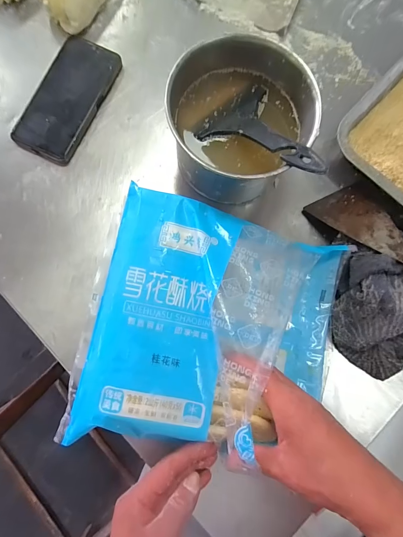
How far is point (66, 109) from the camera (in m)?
0.387
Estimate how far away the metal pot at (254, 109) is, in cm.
35.5
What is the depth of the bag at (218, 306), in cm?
32.7
